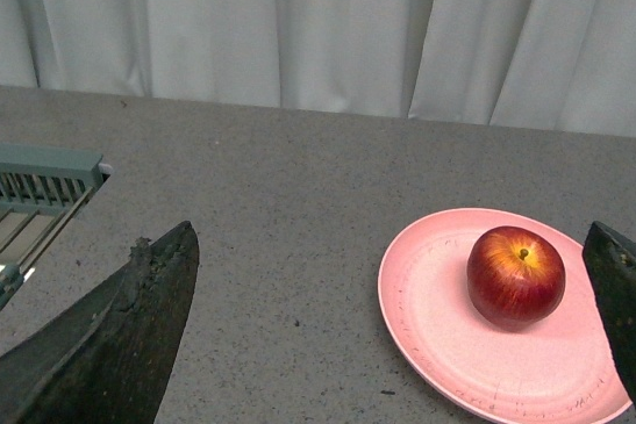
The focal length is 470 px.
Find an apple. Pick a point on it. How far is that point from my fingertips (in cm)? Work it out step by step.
Where the fingertips would meet: pixel (390, 236), depth ≈ 10.2 cm
Apple: pixel (515, 272), depth ≈ 37.4 cm
Ahead = object depth - fingertip depth = 37.4 - 10.2 = 27.2 cm
Right of the fingertips ≈ 12.9 cm
Down from the fingertips ≈ 7.9 cm
Straight-line distance = sqrt(ahead^2 + right^2 + down^2) = sqrt(27.2^2 + 12.9^2 + 7.9^2) = 31.1 cm
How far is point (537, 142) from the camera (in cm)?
69.6
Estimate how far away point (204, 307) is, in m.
0.418
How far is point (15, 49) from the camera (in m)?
0.740
